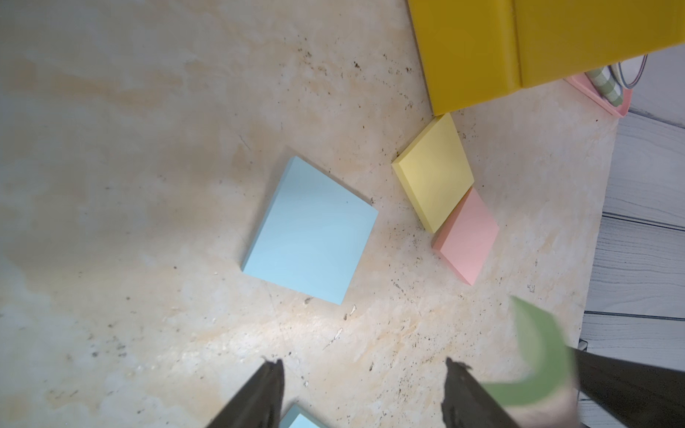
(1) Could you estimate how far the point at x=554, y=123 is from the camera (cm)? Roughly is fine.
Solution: Roughly 36 centimeters from the viewpoint.
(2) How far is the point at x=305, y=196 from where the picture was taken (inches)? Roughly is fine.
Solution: I'd estimate 7 inches.
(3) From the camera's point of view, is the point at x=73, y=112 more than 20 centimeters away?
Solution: no
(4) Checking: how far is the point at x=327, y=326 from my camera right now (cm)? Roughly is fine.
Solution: Approximately 20 centimeters.
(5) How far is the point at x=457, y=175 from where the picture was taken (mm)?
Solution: I'd estimate 242 millimeters.
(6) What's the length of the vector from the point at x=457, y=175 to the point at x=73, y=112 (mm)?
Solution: Straight line: 265 millimeters.
